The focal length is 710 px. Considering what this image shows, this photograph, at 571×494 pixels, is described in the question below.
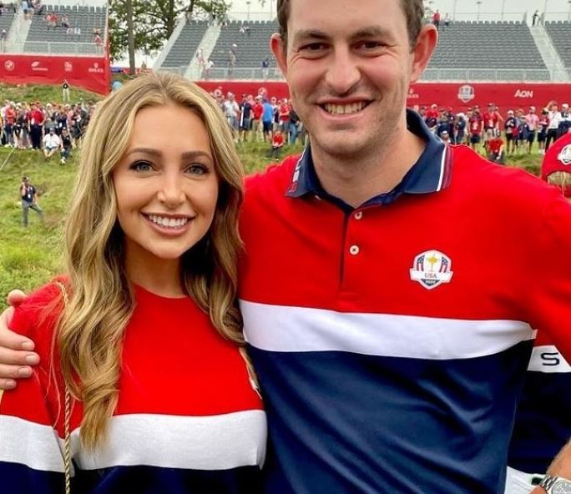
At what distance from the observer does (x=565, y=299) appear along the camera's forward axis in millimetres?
2006

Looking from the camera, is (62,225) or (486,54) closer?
(62,225)

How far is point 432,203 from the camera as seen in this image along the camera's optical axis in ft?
7.00

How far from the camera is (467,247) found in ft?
6.83

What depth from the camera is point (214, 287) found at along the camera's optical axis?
7.82 ft

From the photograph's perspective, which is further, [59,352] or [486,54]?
[486,54]

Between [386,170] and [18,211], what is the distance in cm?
1432

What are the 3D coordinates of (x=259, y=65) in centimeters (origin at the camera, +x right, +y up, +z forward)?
(-122, 844, 3309)

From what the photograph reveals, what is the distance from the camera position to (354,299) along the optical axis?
2137 mm

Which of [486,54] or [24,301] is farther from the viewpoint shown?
[486,54]

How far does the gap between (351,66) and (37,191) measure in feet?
52.4

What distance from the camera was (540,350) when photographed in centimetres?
238

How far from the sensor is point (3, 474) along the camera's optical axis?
1.98 metres

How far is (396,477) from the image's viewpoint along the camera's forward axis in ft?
6.64

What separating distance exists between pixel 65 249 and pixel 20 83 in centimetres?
2818

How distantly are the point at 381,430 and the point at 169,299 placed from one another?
2.58 feet

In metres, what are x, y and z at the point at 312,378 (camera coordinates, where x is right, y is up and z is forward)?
(0.08, -0.40, 2.14)

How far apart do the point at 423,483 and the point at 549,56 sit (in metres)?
34.8

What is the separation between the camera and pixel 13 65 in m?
28.4

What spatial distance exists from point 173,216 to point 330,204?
0.49 meters

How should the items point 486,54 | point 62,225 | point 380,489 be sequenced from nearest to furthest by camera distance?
point 380,489
point 62,225
point 486,54

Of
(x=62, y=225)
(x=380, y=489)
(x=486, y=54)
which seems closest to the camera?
(x=380, y=489)

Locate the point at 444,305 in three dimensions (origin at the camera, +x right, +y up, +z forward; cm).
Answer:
(47, -17, 209)
